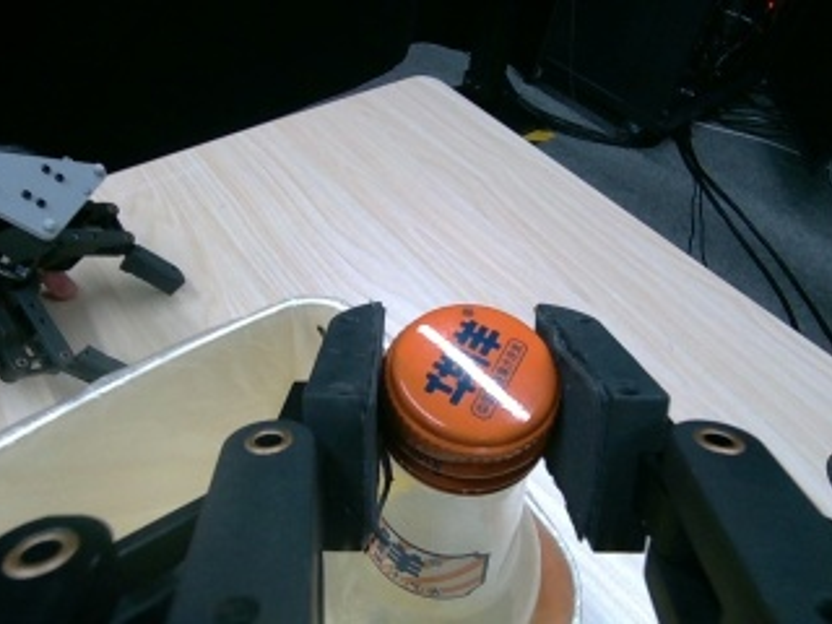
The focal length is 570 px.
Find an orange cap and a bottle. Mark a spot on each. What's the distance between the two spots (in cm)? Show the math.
Orange cap: at (469, 370), depth ≈ 8.6 cm
Bottle: at (445, 568), depth ≈ 9.7 cm
Gap across the image ≈ 3.5 cm
Depth gap = 9.7 - 8.6 = 1.1 cm
Total distance = √(gap across the image² + depth gap²) = √(3.5² + 1.1²) = 3.7 cm
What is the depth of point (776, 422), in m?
0.381
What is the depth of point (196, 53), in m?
1.125
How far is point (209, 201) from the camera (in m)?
0.476
